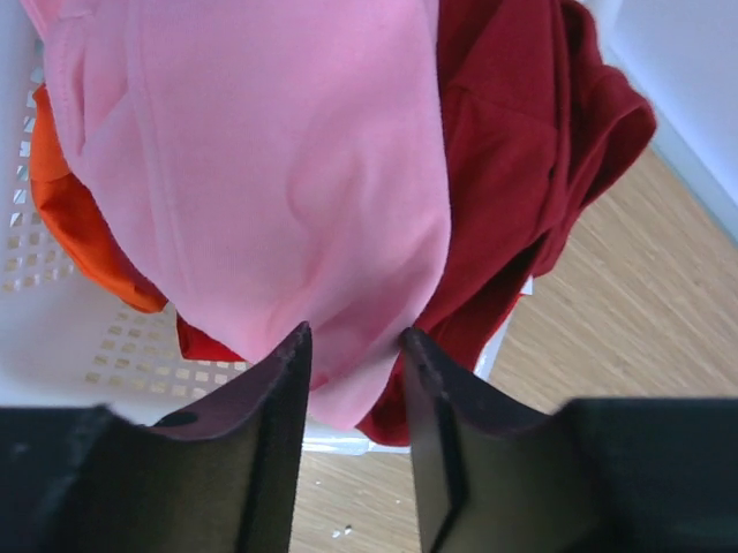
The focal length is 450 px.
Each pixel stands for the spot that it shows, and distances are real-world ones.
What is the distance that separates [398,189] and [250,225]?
5.0 cm

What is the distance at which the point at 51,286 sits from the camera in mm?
229

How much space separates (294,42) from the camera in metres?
0.135

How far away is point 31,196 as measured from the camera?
0.205 meters

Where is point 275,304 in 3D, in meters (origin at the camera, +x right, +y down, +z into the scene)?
(-0.033, 0.009, 0.157)

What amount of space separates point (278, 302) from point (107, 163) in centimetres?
7.2

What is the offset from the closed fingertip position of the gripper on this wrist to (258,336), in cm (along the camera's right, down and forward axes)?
(-3.6, 0.3, 1.3)

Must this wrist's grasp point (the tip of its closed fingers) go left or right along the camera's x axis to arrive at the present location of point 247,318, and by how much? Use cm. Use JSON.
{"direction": "left", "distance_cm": 4.0}

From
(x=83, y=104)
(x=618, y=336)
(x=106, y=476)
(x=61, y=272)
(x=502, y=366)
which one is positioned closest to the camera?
(x=106, y=476)

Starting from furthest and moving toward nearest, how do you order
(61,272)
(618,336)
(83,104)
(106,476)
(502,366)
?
(618,336), (502,366), (61,272), (83,104), (106,476)

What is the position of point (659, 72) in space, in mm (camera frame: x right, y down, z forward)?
(234, -168, 362)

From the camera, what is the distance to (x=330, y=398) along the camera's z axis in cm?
15.5

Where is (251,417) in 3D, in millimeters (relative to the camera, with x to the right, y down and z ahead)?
(-19, 22, 73)

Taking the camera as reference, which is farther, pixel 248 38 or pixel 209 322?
pixel 209 322

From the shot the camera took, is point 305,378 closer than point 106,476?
No

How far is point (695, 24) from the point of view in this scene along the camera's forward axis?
0.308 m

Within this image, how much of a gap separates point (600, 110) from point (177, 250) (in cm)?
17.5

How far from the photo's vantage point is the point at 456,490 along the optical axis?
70 mm

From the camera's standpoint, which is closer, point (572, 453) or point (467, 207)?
point (572, 453)

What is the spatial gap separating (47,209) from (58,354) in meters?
0.071

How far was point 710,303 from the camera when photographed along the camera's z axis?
1.511 feet

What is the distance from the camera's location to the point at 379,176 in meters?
0.140

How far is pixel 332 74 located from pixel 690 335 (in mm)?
488

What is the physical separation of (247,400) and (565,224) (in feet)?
0.568

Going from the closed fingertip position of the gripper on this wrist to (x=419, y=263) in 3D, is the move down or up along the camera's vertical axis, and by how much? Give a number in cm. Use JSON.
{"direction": "up", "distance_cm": 2.3}

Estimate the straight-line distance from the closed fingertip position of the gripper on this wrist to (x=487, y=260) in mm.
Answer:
60

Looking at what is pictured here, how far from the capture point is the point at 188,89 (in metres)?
0.138
